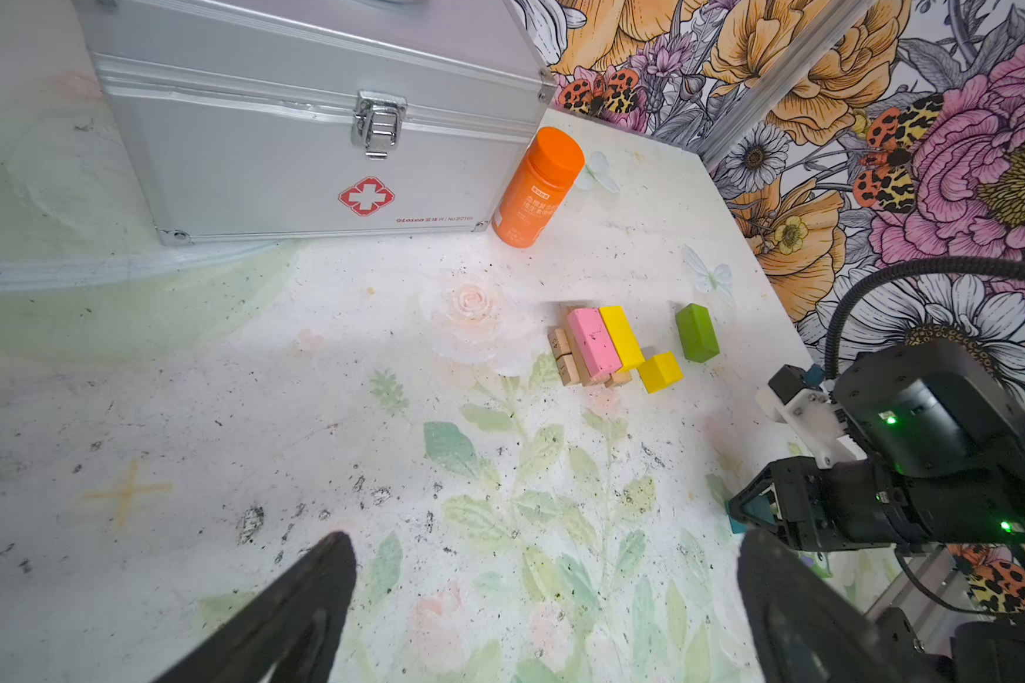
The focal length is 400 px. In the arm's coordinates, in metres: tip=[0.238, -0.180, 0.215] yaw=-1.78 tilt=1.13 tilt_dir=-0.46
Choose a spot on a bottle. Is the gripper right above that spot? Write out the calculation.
Bottle: at (549, 168)
Going straight down, the gripper lands at: (391, 597)
Error right in the picture: about 0.056 m
Error up in the picture: about 0.300 m
Picture right, in the arm's axes = (cos(yaw), sin(yaw)) = (cos(-1.78), sin(-1.78)) = (-0.208, -0.978)
Picture up, in the arm's axes = (-sin(yaw), cos(yaw)) = (0.978, -0.208)
Move = error right * picture right + error up * picture up = 0.056 * (-0.208, -0.978) + 0.300 * (0.978, -0.208) = (0.282, -0.117) m
Goal = tip + move = (0.238, -0.180) + (0.282, -0.117) = (0.520, -0.297) m
Length of the move = sqrt(0.282^2 + (-0.117)^2) = 0.305 m
Lined up (within 0.02 m)? 0.305 >= 0.02, so no
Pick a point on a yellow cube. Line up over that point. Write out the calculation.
Yellow cube: at (616, 322)
Going straight down, the gripper lands at: (391, 597)
Error right in the picture: about 0.160 m
Error up in the picture: about 0.213 m
Picture right, in the arm's axes = (cos(yaw), sin(yaw)) = (cos(-1.78), sin(-1.78)) = (-0.208, -0.978)
Picture up, in the arm's axes = (-sin(yaw), cos(yaw)) = (0.978, -0.208)
Move = error right * picture right + error up * picture up = 0.160 * (-0.208, -0.978) + 0.213 * (0.978, -0.208) = (0.175, -0.201) m
Goal = tip + move = (0.238, -0.180) + (0.175, -0.201) = (0.413, -0.381) m
Length of the move = sqrt(0.175^2 + (-0.201)^2) = 0.267 m
Lined up to begin with (within 0.02 m)? 0.267 >= 0.02, so no
